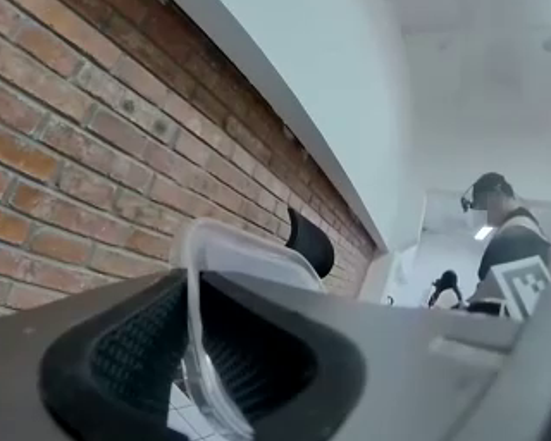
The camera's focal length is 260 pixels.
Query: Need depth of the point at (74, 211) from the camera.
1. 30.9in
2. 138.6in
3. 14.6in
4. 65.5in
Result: 3
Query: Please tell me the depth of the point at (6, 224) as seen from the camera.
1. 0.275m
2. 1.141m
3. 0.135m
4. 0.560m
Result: 1
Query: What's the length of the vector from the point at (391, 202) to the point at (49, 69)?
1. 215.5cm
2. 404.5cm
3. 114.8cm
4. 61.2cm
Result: 1
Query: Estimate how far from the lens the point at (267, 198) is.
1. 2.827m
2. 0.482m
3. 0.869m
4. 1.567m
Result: 3
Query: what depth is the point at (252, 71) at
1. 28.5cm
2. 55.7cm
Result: 2
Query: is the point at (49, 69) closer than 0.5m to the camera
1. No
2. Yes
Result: 2
